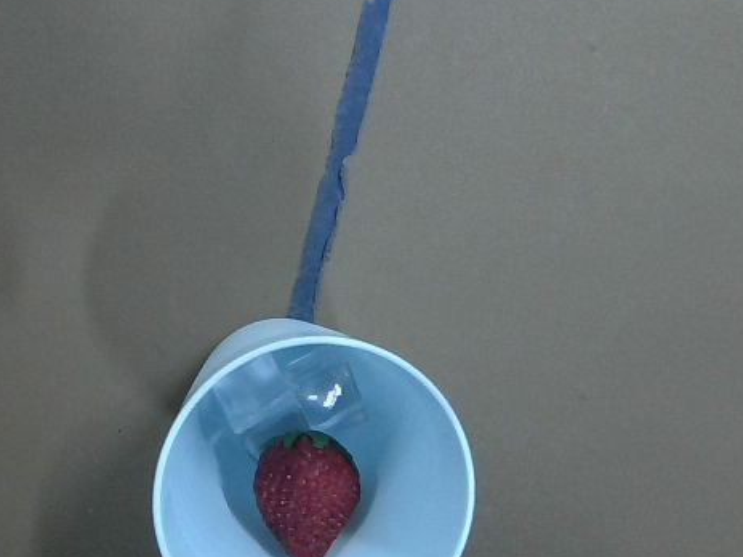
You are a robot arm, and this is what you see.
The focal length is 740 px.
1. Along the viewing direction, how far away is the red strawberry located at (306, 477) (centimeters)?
23.4
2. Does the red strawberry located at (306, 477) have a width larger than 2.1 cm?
Yes
